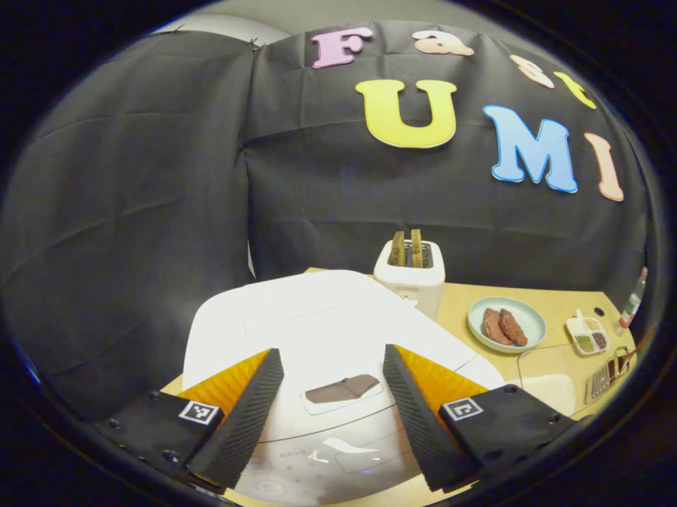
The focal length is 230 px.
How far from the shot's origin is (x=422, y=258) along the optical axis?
0.47 m

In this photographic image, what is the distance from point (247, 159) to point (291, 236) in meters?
0.43

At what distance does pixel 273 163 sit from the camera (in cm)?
78.8

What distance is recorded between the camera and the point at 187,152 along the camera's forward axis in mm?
600

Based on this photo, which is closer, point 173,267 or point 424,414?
point 424,414

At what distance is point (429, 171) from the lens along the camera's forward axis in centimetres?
59.1

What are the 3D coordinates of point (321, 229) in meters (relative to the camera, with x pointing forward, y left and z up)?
(0.801, 0.062, 0.099)

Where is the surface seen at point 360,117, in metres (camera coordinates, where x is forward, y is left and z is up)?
(0.608, -0.075, 0.505)

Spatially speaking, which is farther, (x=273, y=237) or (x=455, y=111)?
(x=273, y=237)

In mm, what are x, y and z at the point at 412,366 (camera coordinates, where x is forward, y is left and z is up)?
(115, -46, -77)

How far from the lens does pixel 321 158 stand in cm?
70.8

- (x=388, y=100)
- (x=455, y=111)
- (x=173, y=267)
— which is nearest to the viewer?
(x=455, y=111)

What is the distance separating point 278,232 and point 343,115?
22.16 inches

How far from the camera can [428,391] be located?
84 millimetres

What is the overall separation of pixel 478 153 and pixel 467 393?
697 mm

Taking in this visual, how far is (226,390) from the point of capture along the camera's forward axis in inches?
3.27

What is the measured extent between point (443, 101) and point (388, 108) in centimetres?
18.1

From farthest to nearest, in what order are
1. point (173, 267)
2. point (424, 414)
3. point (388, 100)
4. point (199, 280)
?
point (199, 280) > point (173, 267) > point (388, 100) > point (424, 414)

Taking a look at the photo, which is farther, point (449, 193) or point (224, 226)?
point (224, 226)

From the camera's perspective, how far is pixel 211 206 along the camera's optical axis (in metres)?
0.75

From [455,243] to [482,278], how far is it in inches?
6.60

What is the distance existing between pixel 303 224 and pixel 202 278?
1.531 ft

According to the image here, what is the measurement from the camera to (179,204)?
0.62 metres
